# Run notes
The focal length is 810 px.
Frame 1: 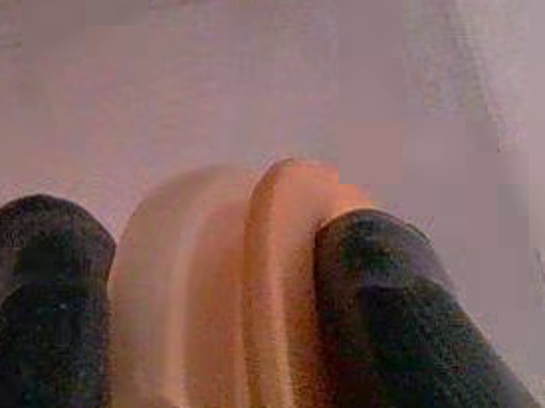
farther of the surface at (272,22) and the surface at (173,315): surface at (272,22)
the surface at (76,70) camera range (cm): 72.3
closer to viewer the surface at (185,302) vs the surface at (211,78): surface at (185,302)
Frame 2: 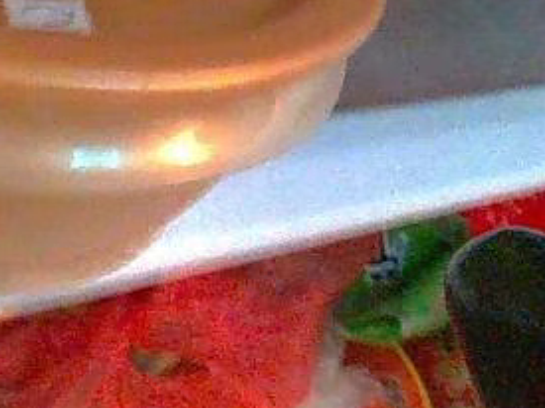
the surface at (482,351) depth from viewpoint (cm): 9.8
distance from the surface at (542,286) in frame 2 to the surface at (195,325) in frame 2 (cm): 23.1
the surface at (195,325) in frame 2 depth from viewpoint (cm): 31.1
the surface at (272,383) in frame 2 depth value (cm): 32.8
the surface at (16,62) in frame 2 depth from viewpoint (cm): 8.9
